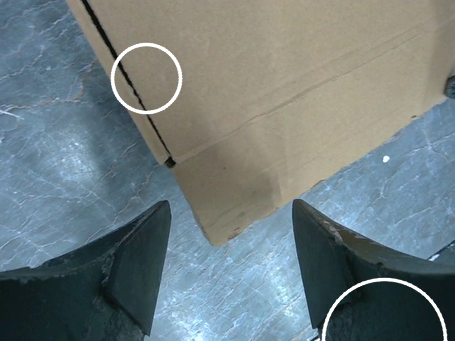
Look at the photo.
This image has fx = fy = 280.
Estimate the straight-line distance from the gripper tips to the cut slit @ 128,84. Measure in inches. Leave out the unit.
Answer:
3.1
